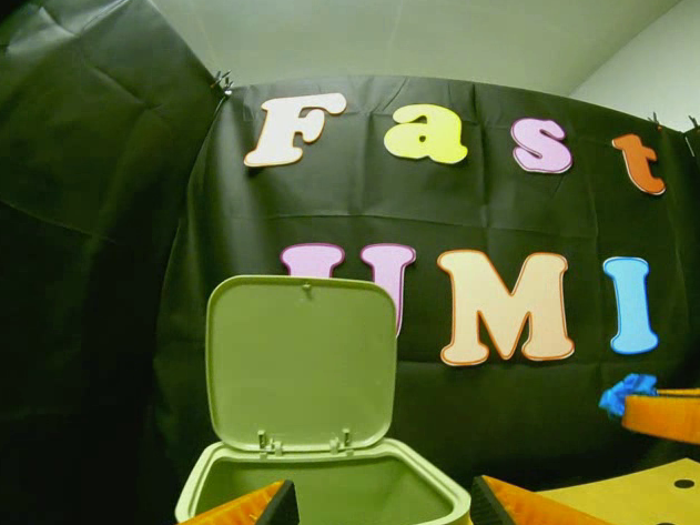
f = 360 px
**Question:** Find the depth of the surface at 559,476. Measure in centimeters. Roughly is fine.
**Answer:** Estimated at 60 centimeters.

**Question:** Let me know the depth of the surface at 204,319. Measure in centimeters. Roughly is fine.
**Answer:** I'd estimate 81 centimeters.

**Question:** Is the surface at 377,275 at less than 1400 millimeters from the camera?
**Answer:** yep

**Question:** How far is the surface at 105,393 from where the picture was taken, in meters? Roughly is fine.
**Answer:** Depth: 0.57 meters.

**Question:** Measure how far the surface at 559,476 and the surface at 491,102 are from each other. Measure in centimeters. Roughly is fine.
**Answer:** Roughly 121 centimeters in a straight line.

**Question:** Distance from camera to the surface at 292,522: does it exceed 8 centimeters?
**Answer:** yep

